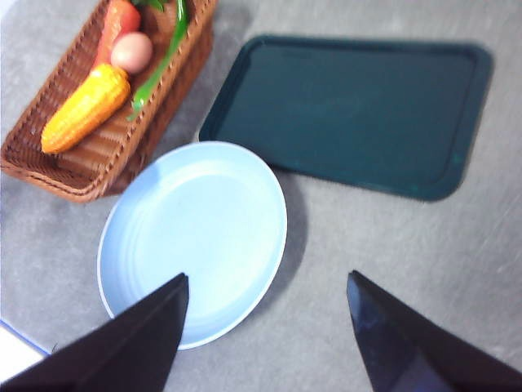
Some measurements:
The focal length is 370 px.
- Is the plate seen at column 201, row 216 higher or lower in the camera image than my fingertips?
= higher
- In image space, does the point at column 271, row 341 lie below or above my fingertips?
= below
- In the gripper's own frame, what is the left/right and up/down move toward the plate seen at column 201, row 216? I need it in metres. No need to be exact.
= left by 0.07, then down by 0.08
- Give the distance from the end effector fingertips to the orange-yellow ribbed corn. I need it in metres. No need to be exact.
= 0.40
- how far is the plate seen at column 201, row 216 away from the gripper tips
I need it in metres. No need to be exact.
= 0.26
